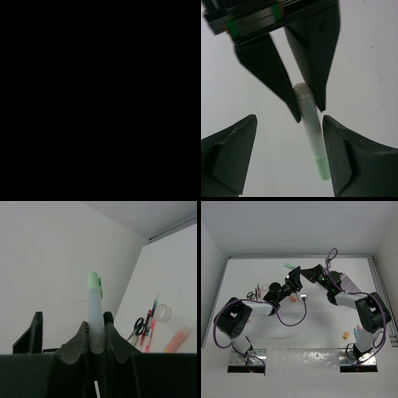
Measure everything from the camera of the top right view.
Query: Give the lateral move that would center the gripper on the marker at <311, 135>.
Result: 2.0 cm to the right.
